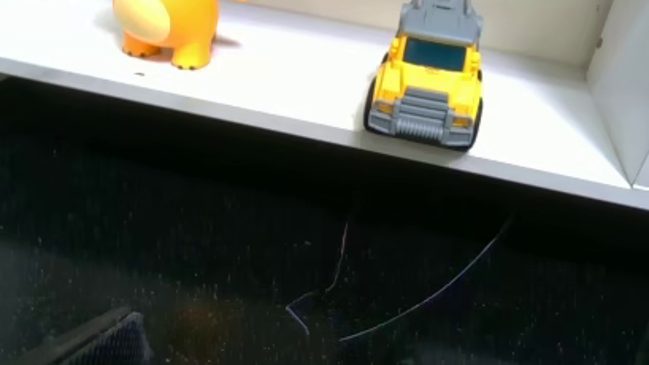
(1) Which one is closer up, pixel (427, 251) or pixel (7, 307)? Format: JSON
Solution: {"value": "pixel (7, 307)"}
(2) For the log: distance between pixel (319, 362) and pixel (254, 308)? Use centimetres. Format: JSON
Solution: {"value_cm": 5.3}
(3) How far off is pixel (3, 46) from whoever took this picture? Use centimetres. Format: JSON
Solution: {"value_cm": 36.0}
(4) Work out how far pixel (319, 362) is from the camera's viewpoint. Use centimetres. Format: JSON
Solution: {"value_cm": 27.7}
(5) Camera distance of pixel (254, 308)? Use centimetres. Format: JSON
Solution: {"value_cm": 30.6}
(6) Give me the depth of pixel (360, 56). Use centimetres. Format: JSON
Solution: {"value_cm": 40.2}
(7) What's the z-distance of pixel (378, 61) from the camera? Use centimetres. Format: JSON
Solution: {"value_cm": 39.7}
